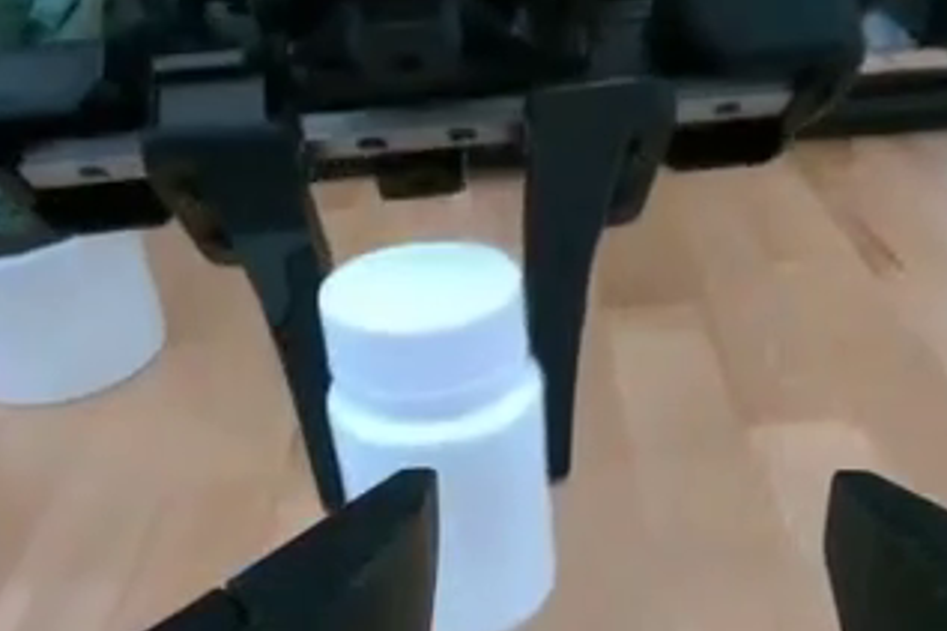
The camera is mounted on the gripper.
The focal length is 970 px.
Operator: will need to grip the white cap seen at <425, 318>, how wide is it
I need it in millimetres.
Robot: 35 mm
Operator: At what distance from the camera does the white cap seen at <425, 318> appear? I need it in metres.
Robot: 0.16 m
